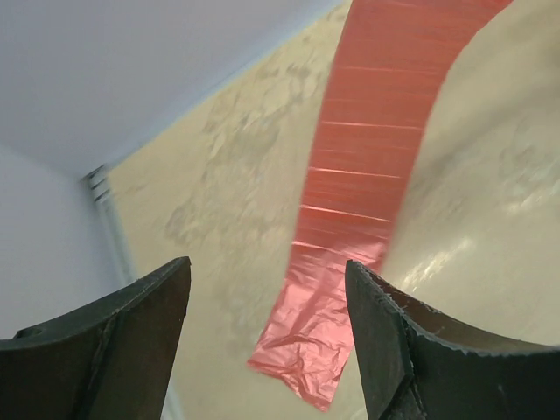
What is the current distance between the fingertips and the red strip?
~23.4 cm
